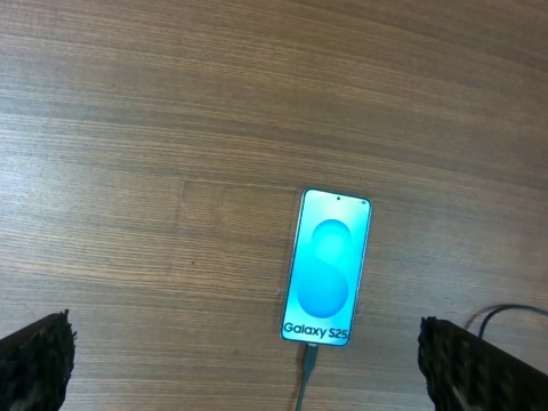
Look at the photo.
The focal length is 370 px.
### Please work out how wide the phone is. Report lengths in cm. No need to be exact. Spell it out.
Seven centimetres

